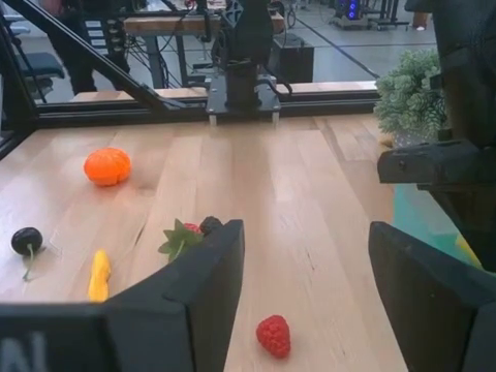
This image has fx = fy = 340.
Work out how far the gripper fingertips are from the strawberry at 273,331.
=> My estimate: 14.8 cm.
Camera view: the bushy plant left or right of the gripper?
=> My answer: right.
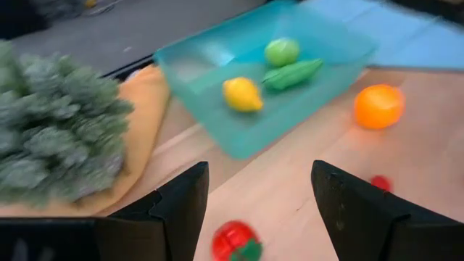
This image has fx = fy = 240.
Work out how far the gripper fingertips are from the orange fruit at 379,101.
=> My estimate: 25.3 cm.
